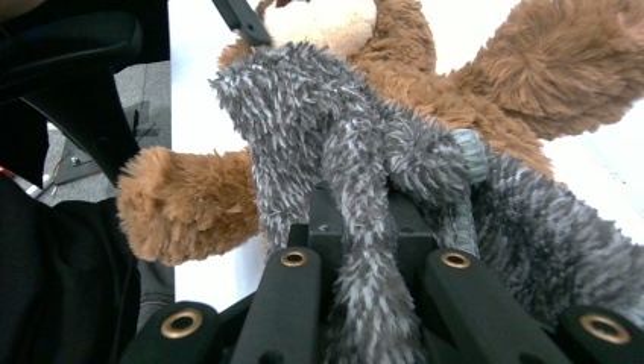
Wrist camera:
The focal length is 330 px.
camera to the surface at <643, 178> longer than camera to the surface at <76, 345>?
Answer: no
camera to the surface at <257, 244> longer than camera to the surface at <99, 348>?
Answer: no
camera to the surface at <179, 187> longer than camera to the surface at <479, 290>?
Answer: yes
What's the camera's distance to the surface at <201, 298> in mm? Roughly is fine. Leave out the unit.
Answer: 208
